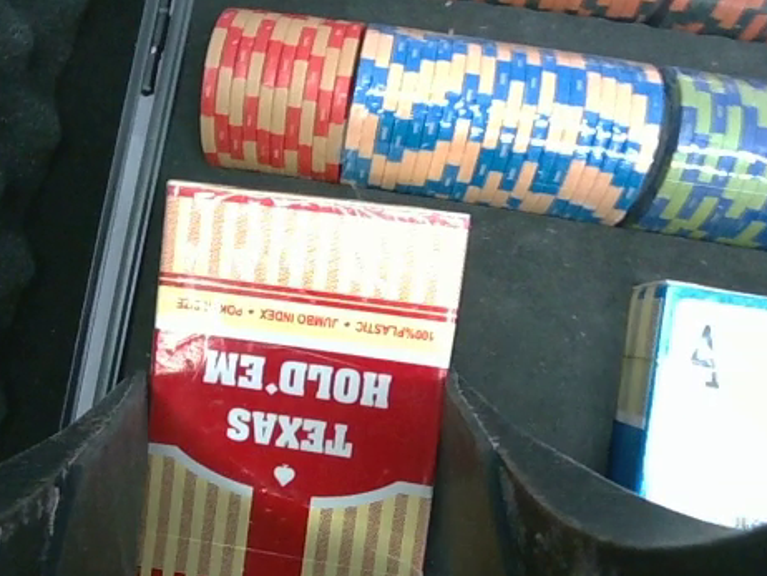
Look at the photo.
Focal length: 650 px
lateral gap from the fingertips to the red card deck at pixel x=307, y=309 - 3 mm to the right
